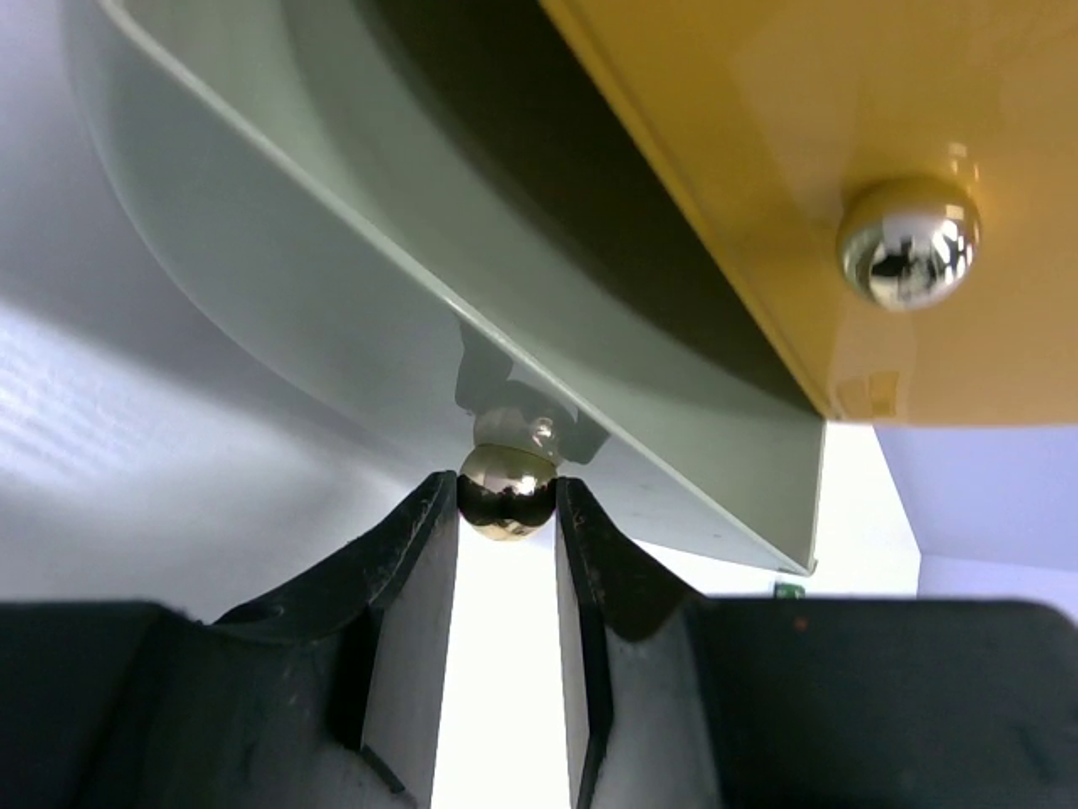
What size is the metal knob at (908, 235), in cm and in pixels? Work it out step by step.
True span ≈ 2.2 cm
Edge pixels: (908, 177), (908, 309)
Span in pixels = 309 - 177 = 132 px
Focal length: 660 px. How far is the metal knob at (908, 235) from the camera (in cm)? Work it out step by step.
Distance from the camera = focal length × true span / span in pixels = 660 × 2.2 / 132 = 11.0 cm
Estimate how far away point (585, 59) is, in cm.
10.9
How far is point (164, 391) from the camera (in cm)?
14.8
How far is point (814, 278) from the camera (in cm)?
14.9
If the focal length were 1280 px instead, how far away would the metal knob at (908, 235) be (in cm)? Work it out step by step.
Distance from the camera = focal length × true span / span in pixels = 1280 × 2.2 / 132 = 21.3 cm
